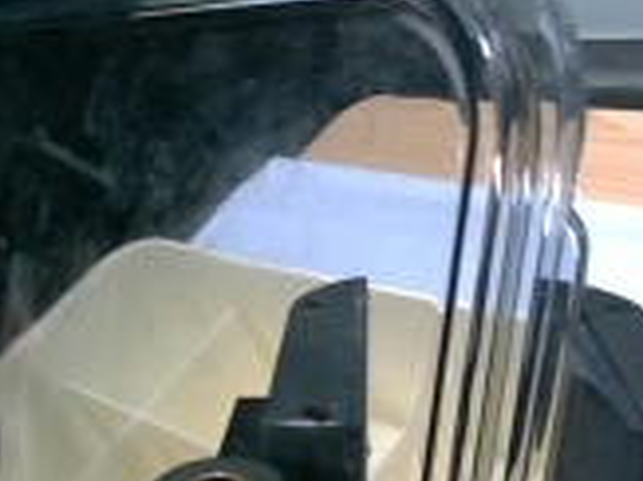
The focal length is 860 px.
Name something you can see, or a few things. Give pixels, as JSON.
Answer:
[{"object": "lid", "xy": [147, 183]}]

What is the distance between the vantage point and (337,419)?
74 mm

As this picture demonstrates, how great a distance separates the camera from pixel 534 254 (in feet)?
0.281

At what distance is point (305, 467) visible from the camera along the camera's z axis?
0.074m

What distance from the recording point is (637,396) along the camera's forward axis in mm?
76

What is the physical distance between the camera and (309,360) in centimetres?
8.5

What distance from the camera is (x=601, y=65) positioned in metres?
1.585
